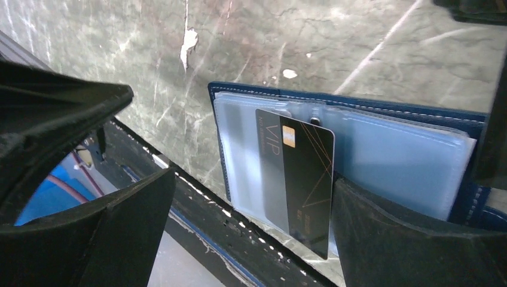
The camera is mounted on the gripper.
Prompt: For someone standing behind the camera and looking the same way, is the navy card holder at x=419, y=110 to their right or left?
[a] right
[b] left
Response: [a]

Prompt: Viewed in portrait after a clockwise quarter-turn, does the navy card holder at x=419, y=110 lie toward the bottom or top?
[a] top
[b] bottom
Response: [b]

